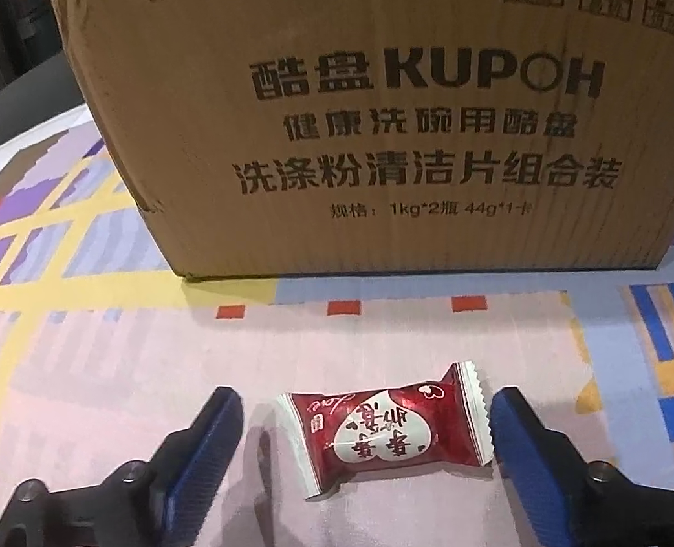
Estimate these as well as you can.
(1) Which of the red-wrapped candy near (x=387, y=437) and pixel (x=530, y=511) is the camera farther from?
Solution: the red-wrapped candy near (x=387, y=437)
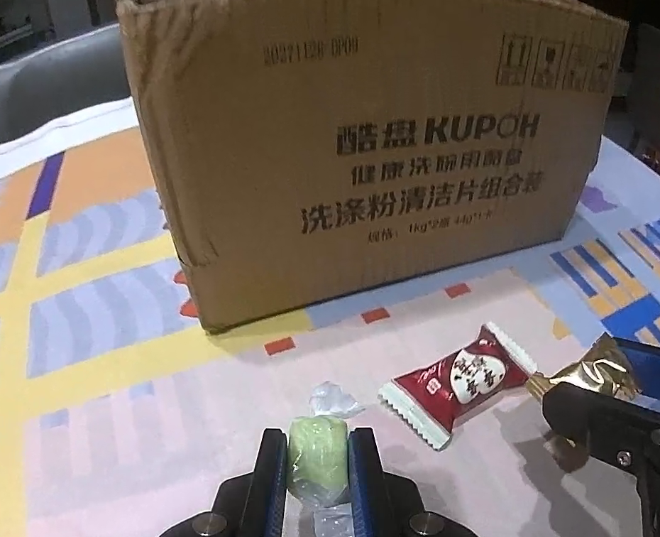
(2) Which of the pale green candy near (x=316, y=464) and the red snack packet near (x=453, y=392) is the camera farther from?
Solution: the red snack packet
